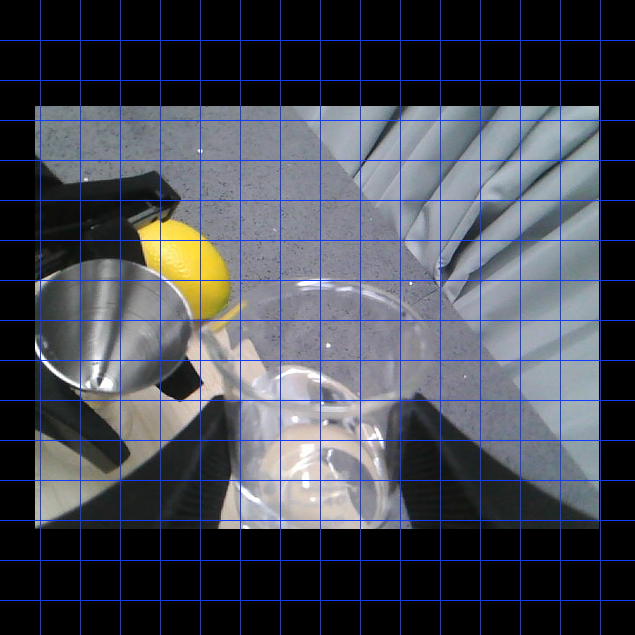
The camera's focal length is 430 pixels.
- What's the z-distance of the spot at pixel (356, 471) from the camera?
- 84 millimeters.
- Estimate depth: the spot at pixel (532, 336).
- 551 millimeters.
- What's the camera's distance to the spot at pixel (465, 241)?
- 545 millimeters.
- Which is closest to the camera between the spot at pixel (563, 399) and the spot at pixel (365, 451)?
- The spot at pixel (365, 451).
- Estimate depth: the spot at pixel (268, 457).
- 82 millimeters.
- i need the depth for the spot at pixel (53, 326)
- 132 millimeters.
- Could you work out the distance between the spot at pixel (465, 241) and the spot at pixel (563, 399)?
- 231 millimeters.
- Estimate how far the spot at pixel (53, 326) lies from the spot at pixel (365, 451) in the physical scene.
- 104 millimeters.
